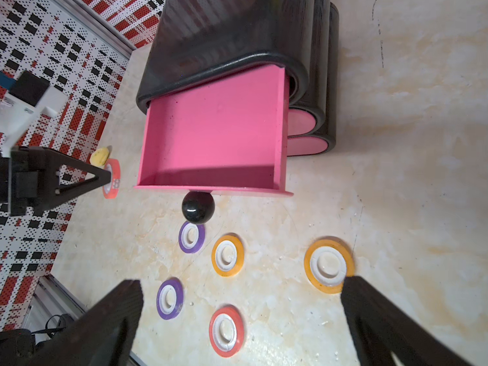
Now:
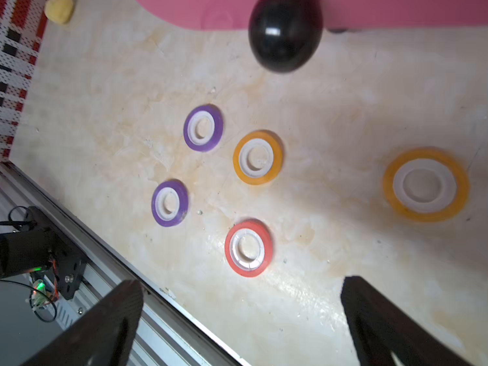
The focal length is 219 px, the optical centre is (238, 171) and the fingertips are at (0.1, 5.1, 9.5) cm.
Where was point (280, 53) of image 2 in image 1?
[196, 217]
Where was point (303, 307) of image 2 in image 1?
out of view
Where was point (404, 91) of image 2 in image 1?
[309, 200]
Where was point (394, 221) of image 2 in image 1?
[318, 295]
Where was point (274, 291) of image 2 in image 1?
out of view
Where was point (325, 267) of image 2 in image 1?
[280, 340]
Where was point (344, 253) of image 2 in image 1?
[291, 325]
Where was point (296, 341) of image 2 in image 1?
out of view
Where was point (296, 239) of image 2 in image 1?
[258, 318]
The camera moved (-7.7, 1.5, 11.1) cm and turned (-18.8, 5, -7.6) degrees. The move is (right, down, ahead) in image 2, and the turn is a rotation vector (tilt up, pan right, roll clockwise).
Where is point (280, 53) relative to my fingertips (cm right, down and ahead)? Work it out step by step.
In image 1: (196, 217)
Lens distortion: small
Corrected for the turn = (196, 217) rotated by (18.8, -5, 7.6) degrees = (175, 137)
Shift in x = 175 - 280 = -105 px
Pixels from centre = 175 - 238 = -63 px
Depth = (focal length * move right - pixels from centre * move ahead) / shift = (219 * (-7.7) - (-63) * 11.1) / (-105) = (-1686.3 - (-699.3)) / (-105) = -987 / (-105) = 9.4 cm
Right of the camera ≈ 1.8 cm
Down from the camera ≈ -4.7 cm
From the fingertips = (right, down, depth) - fingertips = (1.8, -4.7, 9.4) - (0.1, 5.1, 9.5) = (1.7, -9.8, -0.1) cm
Would the fingertips close on that exact spot? no
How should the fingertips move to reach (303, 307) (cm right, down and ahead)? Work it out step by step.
In image 1: out of view, so can't triangulate
Depth by eye ≈ 21.3 cm
Right of the camera ≈ 6.4 cm
Down from the camera ≈ 12.4 cm
From the fingertips = (right, down, depth) - fingertips = (6.4, 12.4, 21.3) - (0.1, 5.1, 9.5) = (6.3, 7.3, 11.8) cm
Would the fingertips close on that exact spot? no
